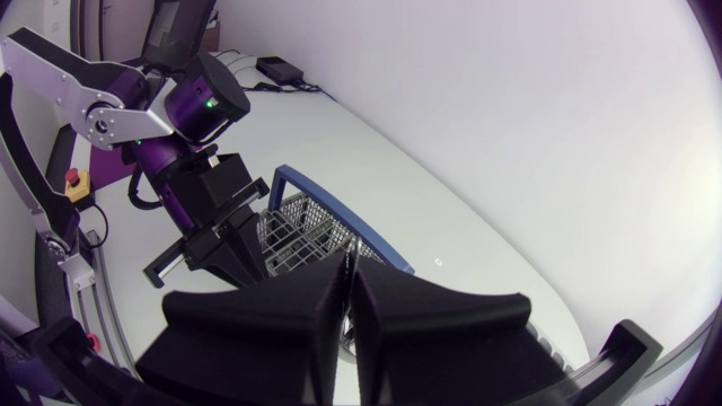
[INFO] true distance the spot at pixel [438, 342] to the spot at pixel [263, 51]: 1544 millimeters
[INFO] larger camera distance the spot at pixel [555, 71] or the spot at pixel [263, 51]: The spot at pixel [263, 51]
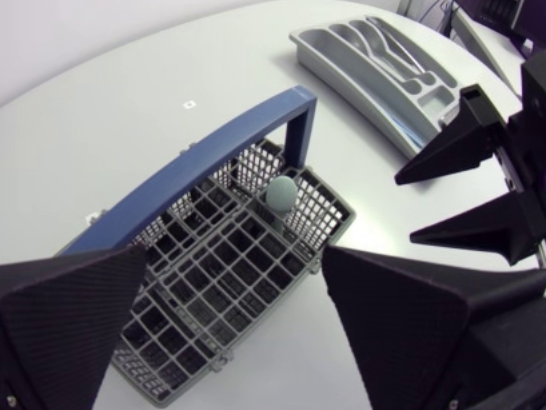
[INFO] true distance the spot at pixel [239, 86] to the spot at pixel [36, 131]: 371 millimeters
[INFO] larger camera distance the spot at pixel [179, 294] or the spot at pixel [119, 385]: The spot at pixel [119, 385]
